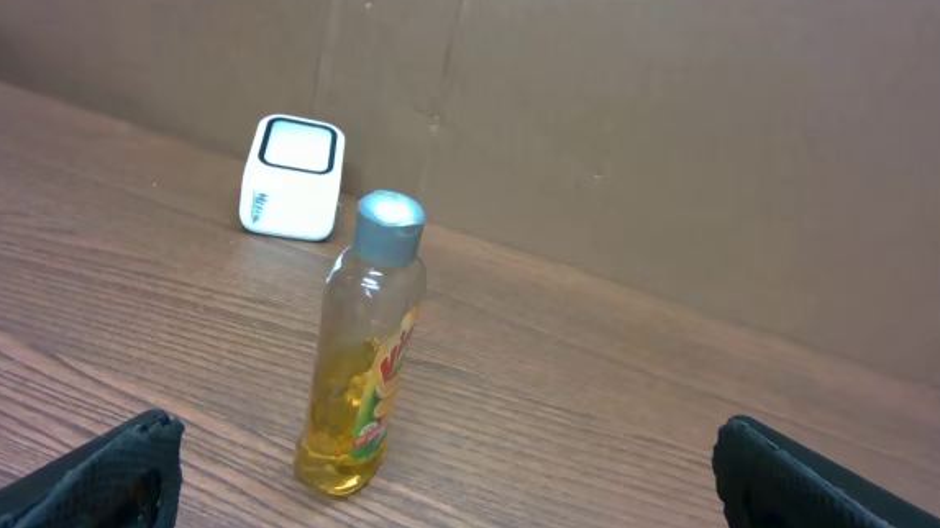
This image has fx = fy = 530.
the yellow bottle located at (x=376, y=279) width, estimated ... 4 centimetres
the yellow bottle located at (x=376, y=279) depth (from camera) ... 24 centimetres
